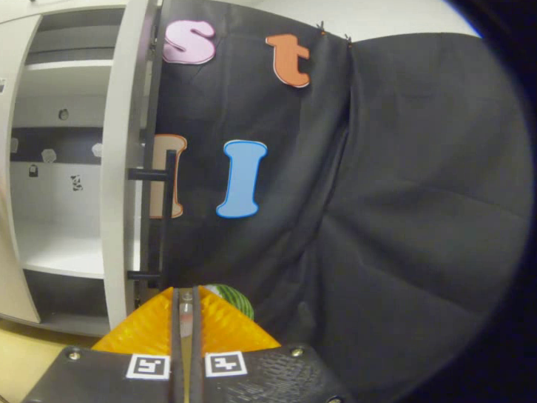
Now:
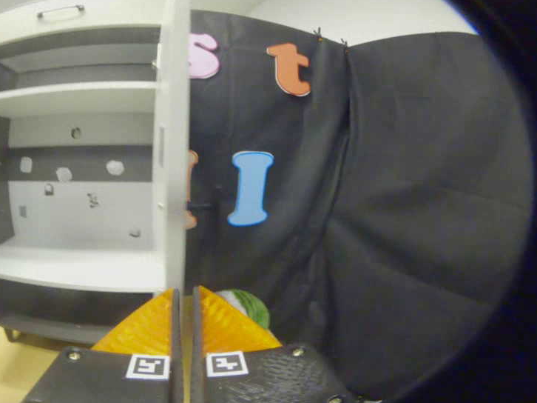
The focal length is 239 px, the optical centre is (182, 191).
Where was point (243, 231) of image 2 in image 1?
[232, 223]
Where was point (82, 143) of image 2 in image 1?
[68, 124]
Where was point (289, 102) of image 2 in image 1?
[287, 93]
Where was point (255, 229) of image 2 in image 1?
[245, 222]
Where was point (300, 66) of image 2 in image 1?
[300, 57]
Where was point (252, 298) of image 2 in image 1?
[237, 295]
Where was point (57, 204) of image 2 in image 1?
[41, 186]
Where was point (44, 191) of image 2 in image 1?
[28, 172]
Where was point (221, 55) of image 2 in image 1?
[217, 43]
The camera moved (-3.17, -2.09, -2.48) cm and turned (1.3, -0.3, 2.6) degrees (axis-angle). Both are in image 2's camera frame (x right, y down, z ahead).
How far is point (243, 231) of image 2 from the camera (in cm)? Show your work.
Match in image 1: (232, 223)
Lens distortion: too large to triangulate
Depth: about 66.5 cm
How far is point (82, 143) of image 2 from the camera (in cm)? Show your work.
Match in image 1: (68, 124)
Lens distortion: too large to triangulate
Depth: about 53.6 cm
